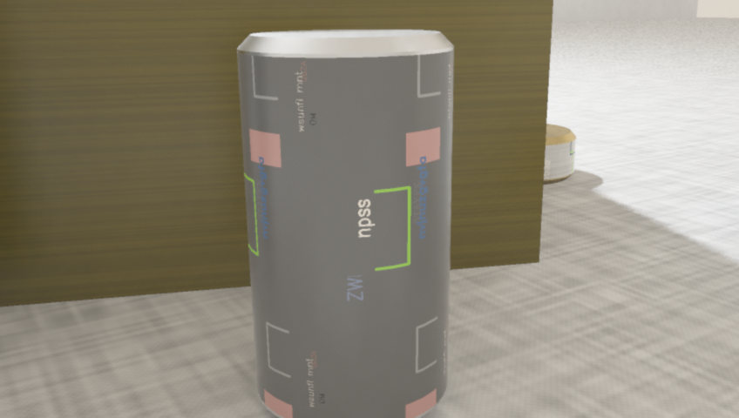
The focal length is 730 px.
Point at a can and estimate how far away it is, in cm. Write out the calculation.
Pixel: (349, 219)
Edges: (247, 223), (450, 223)
Apparent span = 450 - 247 = 203 px
True span ~ 6.2 cm
Depth = focal length * true span / apparent span = 730 * 6.2 / 203 = 22.3 cm
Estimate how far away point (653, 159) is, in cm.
61.9
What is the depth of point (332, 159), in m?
0.202
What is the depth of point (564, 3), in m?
4.373
